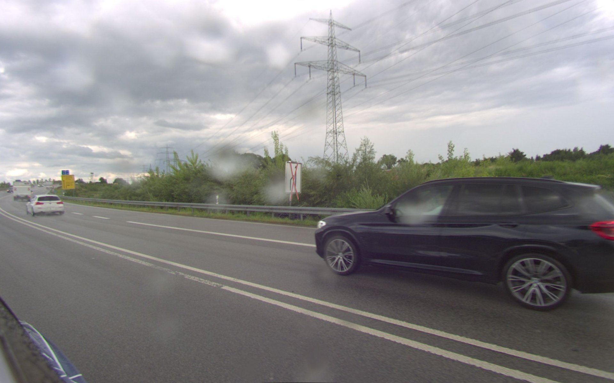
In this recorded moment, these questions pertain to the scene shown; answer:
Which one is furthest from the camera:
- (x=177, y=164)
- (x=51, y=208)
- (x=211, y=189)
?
(x=177, y=164)

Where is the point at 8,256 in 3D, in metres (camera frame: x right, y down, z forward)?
(-7.17, 1.57, 7.78)

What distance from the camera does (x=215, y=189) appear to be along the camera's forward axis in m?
26.8

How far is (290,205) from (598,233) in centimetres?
1542

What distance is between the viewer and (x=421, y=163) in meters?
17.1

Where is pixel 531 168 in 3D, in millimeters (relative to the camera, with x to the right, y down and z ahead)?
(23525, -2207, 32799)

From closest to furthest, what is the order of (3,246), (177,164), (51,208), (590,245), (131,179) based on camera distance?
(590,245) → (3,246) → (51,208) → (177,164) → (131,179)

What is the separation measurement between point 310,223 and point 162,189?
23459 mm

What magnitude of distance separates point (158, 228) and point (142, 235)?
2493 mm

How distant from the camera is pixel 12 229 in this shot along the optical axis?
1437 centimetres

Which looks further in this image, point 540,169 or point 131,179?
point 131,179

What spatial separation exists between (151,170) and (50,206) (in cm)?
2067

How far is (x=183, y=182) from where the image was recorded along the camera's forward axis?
99.2 feet

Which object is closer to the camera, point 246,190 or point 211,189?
point 246,190

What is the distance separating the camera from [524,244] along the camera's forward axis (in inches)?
157

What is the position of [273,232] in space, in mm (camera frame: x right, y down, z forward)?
(-1105, 1579, 12198)

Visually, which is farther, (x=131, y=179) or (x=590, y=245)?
(x=131, y=179)

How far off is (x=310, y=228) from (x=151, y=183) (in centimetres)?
2863

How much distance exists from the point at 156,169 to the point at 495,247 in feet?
151

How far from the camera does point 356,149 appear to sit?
60.4 feet

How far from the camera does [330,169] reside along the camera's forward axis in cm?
1882

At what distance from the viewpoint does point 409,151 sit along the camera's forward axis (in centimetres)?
2157

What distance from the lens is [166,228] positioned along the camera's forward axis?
1410 cm
